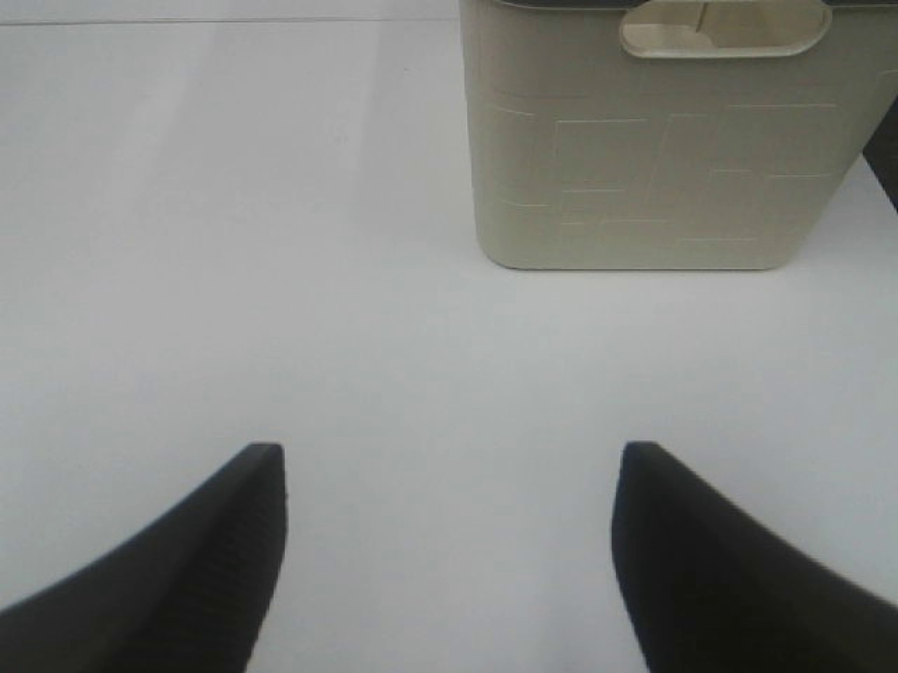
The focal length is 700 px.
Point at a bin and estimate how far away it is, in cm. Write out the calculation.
Location: (660, 154)
Endpoints: (469, 135), (870, 135)
Size in the image = 870 - 469 = 401 px
Physical size ~ 19.2 cm
Depth = focal length * physical size / size in the image = 700 * 19.2 / 401 = 33.5 cm
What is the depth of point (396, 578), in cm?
31.6
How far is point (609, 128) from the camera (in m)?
0.338
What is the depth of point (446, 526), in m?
0.329
